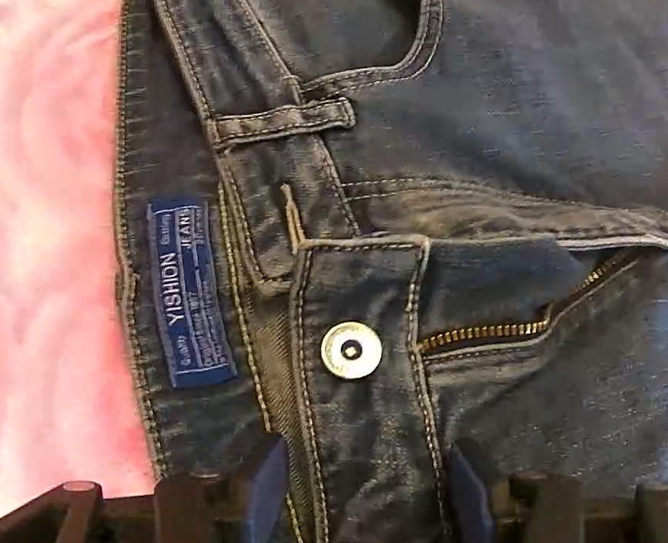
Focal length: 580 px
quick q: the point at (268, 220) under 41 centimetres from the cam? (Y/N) Y
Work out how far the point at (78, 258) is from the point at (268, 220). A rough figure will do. About 7 centimetres apart.
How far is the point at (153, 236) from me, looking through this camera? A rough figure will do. The camera is 19 centimetres from the point at (153, 236).
